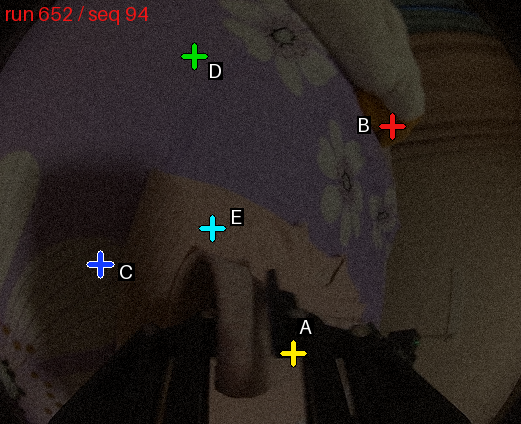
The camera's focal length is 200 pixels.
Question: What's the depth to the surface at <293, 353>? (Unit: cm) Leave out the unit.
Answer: 6.7

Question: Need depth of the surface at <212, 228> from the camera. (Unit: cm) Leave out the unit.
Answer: 12.0

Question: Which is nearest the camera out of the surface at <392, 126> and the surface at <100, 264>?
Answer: surface at <100, 264>

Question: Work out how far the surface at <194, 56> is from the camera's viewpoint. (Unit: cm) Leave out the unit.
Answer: 12.5

